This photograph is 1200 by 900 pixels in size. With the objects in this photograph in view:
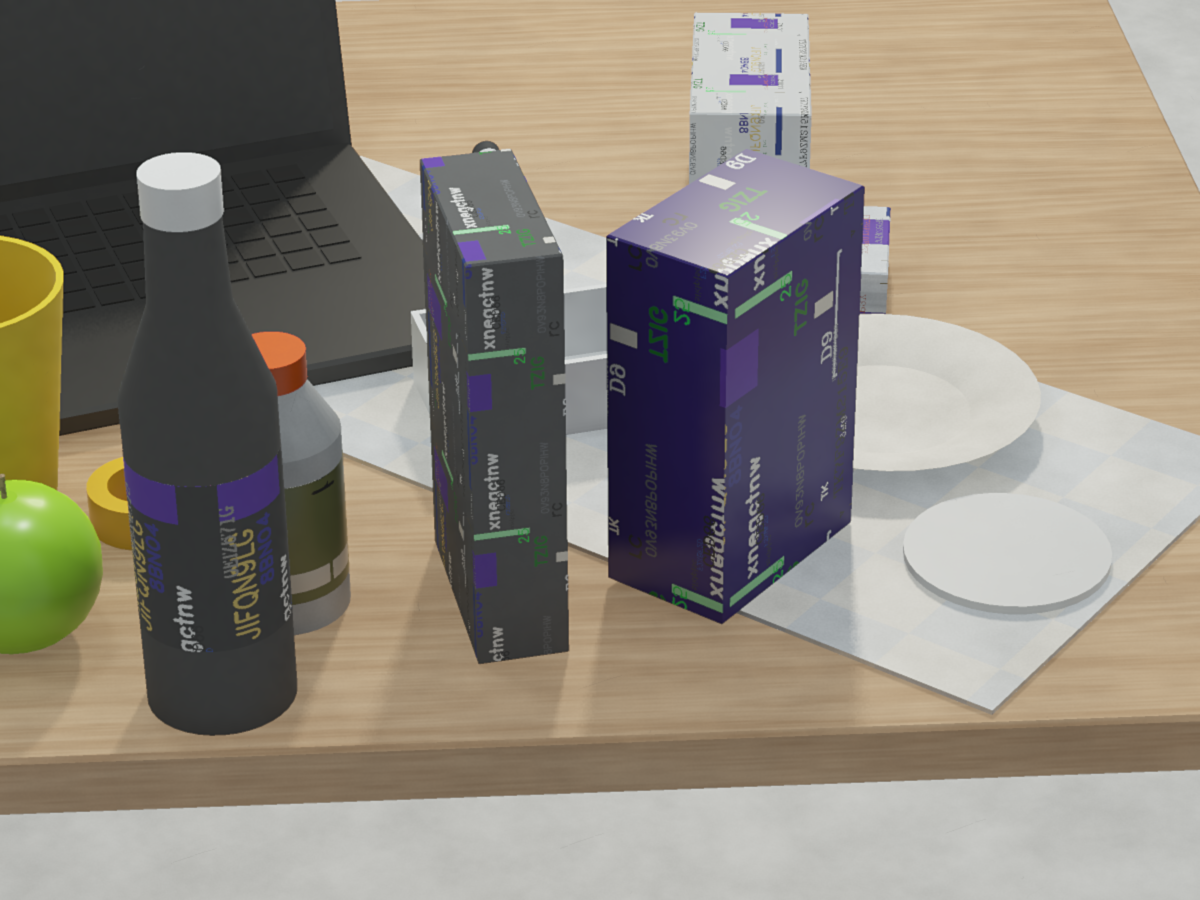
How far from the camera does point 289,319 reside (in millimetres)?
1492

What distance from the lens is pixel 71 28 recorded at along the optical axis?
1.58 m

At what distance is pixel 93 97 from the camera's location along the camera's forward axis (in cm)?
160.0

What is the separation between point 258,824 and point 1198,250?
2.842 feet

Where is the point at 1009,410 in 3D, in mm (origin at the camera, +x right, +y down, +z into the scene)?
(184, -18, 1416)

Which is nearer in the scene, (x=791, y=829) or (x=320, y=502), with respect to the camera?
(x=320, y=502)

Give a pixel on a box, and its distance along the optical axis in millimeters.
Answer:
(732, 381), 1236 millimeters

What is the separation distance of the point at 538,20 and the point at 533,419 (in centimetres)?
65.1

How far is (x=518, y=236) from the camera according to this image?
1198 millimetres

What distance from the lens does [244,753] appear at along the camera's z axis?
122.6 centimetres

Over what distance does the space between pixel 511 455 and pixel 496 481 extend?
13 millimetres

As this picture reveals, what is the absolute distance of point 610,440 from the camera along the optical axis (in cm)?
128.6

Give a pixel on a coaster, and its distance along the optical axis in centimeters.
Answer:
[1007,553], 133.0 centimeters

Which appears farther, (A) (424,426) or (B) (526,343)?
(A) (424,426)

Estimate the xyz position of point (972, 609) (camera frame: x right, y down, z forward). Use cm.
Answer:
(15.4, 6.6, 130.1)

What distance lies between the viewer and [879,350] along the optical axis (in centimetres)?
147.1

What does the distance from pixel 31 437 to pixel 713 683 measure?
0.31m

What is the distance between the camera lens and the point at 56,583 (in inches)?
49.21

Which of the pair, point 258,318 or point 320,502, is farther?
point 258,318
